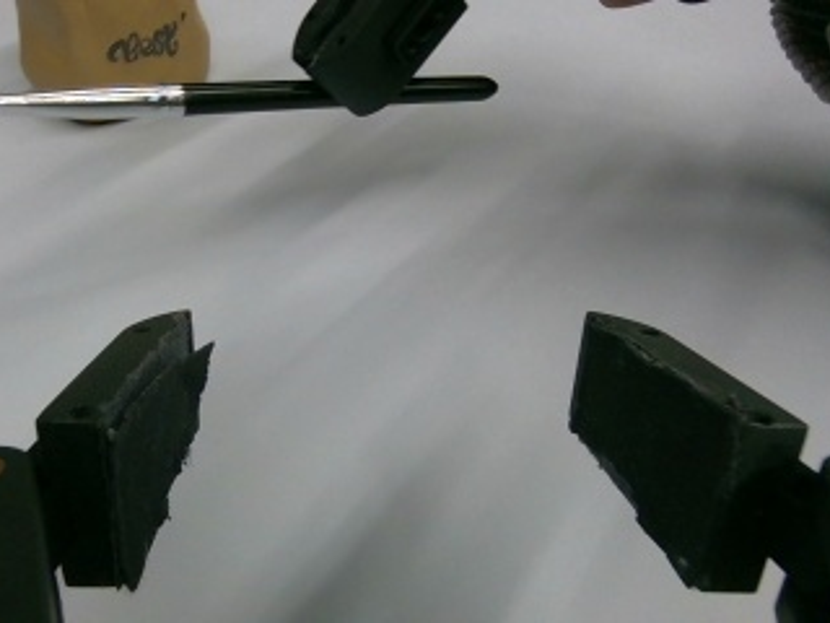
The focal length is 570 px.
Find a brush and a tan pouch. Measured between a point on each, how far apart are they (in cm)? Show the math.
Brush: at (208, 97), depth ≈ 14.0 cm
Tan pouch: at (94, 42), depth ≈ 22.8 cm
Difference across the image ≈ 8.8 cm
Depth difference = 22.8 - 14.0 = 8.8 cm
Straight-line distance = sqrt(difference across the image^2 + depth difference^2) = sqrt(8.8^2 + 8.8^2) = 12.4 cm
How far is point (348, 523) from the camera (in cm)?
15.5
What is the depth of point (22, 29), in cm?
23.9
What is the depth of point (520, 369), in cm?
19.1
